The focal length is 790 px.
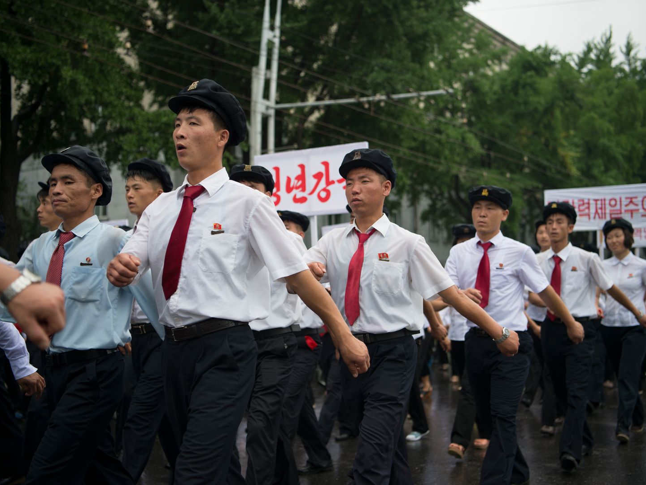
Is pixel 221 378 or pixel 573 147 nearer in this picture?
pixel 221 378

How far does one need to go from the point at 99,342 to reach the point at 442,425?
21.4 ft

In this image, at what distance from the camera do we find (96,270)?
4.63 m

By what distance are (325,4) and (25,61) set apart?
29.6 feet

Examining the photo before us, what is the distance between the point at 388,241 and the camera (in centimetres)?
533

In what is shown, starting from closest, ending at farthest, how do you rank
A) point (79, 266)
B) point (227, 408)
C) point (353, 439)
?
point (227, 408) < point (79, 266) < point (353, 439)

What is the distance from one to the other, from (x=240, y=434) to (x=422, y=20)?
1775 centimetres

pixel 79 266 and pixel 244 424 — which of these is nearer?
pixel 79 266

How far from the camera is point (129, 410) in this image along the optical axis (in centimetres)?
575

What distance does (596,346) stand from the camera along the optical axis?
11.1m

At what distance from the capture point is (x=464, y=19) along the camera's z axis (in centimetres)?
2956

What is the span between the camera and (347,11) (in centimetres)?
2270

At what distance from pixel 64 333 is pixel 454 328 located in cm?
726

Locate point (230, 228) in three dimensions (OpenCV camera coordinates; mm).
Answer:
(-448, -67, 3828)

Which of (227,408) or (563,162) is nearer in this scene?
(227,408)

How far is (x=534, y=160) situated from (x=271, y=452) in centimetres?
3023

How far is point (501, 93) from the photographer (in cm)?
3210

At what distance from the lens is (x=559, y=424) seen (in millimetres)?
10252

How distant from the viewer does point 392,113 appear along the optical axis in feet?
82.9

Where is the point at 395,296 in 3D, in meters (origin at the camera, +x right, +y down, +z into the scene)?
(0.48, 0.36, 5.22)

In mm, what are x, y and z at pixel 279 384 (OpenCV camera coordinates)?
(-328, 1061, 5895)

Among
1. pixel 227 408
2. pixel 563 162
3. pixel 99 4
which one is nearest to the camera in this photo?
pixel 227 408

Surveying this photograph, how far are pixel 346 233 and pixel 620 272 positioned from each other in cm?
610
